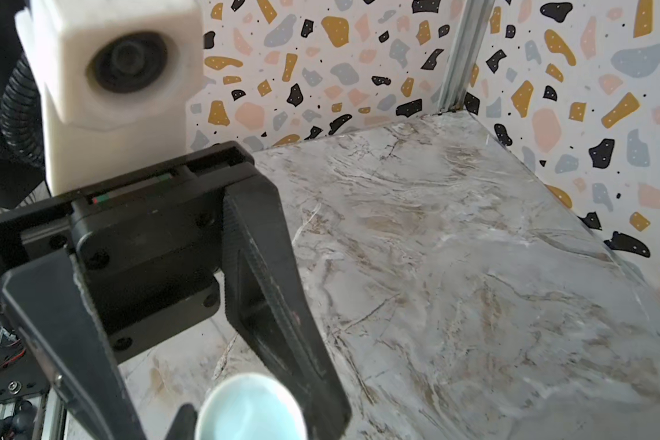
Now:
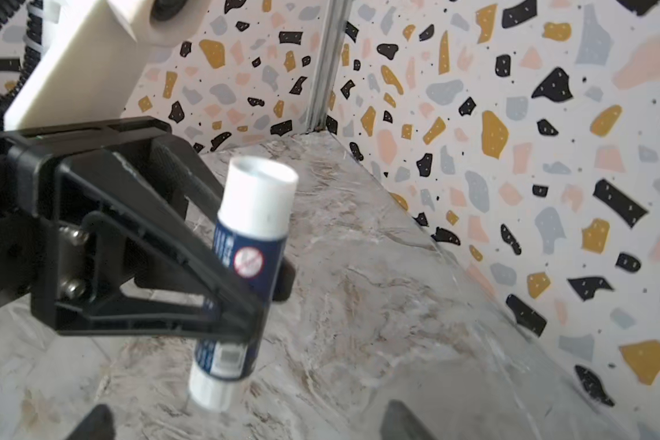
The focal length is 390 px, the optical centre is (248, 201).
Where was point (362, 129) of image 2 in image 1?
[513, 108]
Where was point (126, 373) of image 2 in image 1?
[241, 357]
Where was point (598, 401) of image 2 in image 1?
out of view
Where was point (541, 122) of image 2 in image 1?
out of view
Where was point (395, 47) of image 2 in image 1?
[568, 6]
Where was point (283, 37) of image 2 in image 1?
[417, 6]
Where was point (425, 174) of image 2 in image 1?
[601, 165]
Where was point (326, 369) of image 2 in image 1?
[456, 387]
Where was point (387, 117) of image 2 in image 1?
[549, 93]
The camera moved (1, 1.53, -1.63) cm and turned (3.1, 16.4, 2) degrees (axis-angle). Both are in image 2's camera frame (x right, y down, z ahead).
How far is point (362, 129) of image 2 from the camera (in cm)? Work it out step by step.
In image 1: (513, 108)
Lens distortion: small
Corrected for the turn = (513, 108) rotated by (-3.1, -16.4, -2) degrees = (369, 135)
Parallax in x = 369 - 362 = 7 px, too small to triangulate
Estimated depth ≈ 79.1 cm
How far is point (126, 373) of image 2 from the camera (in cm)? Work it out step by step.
In image 1: (241, 357)
Lens distortion: small, but non-square pixels can throw off triangulation
Estimated depth ≈ 44.9 cm
